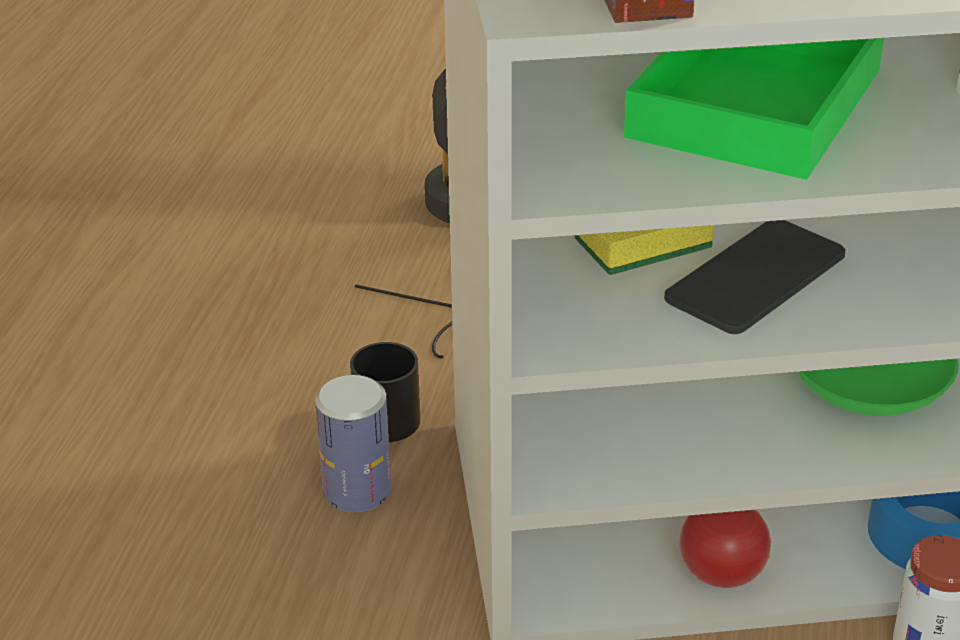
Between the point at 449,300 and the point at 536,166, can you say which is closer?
the point at 536,166

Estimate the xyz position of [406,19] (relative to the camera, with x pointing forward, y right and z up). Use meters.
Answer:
(2.467, -0.109, 0.447)

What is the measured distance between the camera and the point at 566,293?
1.356 m

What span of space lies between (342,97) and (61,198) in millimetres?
421

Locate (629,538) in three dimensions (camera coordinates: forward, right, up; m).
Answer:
(1.531, 0.138, -0.202)

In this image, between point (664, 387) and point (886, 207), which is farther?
point (664, 387)

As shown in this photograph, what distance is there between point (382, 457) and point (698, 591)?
320 millimetres

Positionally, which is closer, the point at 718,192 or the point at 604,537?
the point at 718,192

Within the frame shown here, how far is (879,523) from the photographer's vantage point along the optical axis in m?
1.500

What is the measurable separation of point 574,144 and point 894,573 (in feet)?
1.705

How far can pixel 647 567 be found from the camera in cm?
150.0

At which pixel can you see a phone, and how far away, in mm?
[754, 275], 1360 mm

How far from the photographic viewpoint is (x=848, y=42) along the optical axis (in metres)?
1.357

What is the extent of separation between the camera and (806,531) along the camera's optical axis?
60.46 inches

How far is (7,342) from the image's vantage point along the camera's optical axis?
1.818 metres

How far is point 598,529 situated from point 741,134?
0.464 metres

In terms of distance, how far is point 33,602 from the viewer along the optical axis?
149.6 centimetres

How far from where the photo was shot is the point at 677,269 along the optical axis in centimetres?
138.3
